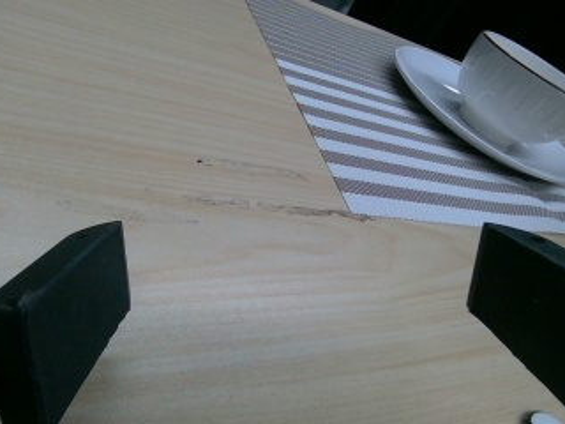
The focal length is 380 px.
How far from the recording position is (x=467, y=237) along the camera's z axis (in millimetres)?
227

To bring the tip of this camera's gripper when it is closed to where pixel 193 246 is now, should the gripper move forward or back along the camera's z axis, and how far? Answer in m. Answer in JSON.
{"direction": "forward", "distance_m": 0.025}

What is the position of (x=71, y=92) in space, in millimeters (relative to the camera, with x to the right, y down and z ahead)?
(-94, -53, 165)

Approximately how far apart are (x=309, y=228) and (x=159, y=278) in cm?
7.3

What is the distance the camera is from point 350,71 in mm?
332

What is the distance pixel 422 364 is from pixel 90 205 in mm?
136

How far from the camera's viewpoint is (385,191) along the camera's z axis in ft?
0.732

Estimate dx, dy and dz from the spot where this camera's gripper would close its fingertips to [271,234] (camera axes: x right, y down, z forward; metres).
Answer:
(-0.010, 0.003, 0.047)

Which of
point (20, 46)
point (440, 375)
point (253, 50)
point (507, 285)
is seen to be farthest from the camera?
point (253, 50)

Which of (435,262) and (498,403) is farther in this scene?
(435,262)

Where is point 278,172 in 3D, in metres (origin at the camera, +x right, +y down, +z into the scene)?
(-0.002, -0.020, 0.191)

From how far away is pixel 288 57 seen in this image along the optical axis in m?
0.298

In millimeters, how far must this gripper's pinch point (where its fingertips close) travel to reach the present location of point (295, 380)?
47

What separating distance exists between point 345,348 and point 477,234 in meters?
0.141

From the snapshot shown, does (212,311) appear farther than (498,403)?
No

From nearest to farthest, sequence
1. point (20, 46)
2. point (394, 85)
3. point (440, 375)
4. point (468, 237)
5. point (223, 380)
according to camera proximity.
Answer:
point (223, 380) → point (440, 375) → point (20, 46) → point (468, 237) → point (394, 85)

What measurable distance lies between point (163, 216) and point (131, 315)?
1.65 inches

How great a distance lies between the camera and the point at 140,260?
125mm

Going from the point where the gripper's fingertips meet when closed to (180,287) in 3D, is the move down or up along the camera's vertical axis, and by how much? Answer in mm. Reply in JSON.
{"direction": "down", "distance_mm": 18}

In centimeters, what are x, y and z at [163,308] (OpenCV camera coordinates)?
(-3.7, 3.0, 11.7)

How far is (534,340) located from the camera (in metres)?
0.075

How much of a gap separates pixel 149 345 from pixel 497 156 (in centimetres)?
29.6

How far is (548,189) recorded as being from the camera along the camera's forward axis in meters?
0.343

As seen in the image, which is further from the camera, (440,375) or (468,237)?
(468,237)

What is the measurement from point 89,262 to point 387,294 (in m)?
0.130

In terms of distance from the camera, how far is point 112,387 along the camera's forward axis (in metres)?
0.097

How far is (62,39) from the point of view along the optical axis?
18.8 centimetres
